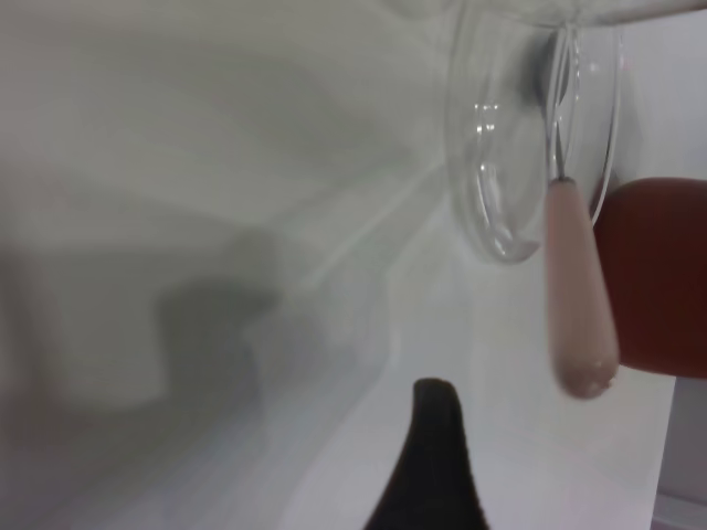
Give me the depth of the point at [684, 428]. Give it in cm. Use a full sentence.
Answer: From the lens, the point at [684, 428] is about 125.8cm away.
Need depth of the point at [445, 369] from the camera. Give it in cm. Use a full sentence.
Answer: Measured from the camera, the point at [445, 369] is 20.8cm away.
Find the distance between the point at [373, 256] and the point at [519, 388]. Give it in cm. Use a full sentence.
Answer: The estimated distance from the point at [519, 388] to the point at [373, 256] is 13.6cm.
quick check: the point at [150, 383] or the point at [373, 256] closer to cam? Use a full sentence.
Answer: Measured from the camera, the closer of the point at [150, 383] and the point at [373, 256] is the point at [150, 383].
Find the depth of the point at [519, 388]. Give it in cm. Use a full sentence.
Answer: The camera is separated from the point at [519, 388] by 27.4cm.
Judging from the image, how far is the point at [445, 369] from the point at [407, 360], in cm? Use a full sentence.
Answer: The actual distance between the point at [445, 369] and the point at [407, 360] is close to 2.7cm.
The point at [407, 360] — depth, in cm? Use a full sentence.
Answer: From the lens, the point at [407, 360] is about 18.6cm away.
